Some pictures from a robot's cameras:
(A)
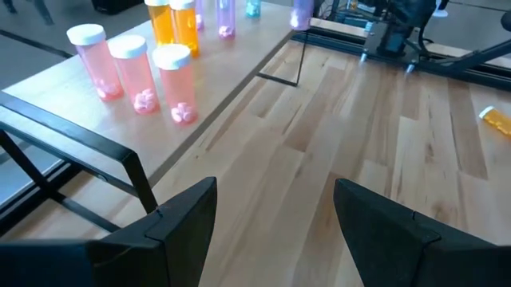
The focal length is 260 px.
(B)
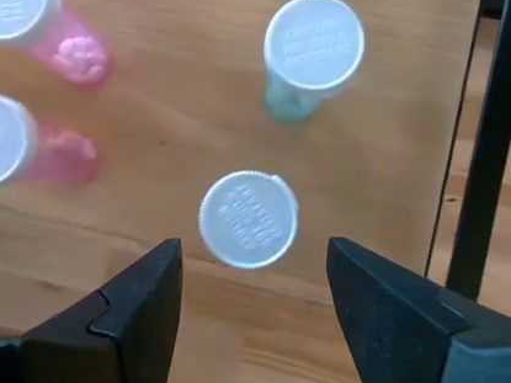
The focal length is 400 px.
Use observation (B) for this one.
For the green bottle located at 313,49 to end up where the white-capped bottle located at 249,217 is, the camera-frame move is 0.02 metres to the left, 0.04 metres down and 0.01 metres back.
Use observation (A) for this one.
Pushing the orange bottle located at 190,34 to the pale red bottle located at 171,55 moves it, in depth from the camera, closer
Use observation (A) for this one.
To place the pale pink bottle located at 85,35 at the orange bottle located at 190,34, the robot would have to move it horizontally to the right in the image.
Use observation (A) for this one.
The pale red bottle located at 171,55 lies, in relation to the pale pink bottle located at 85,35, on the right side of it in the image.
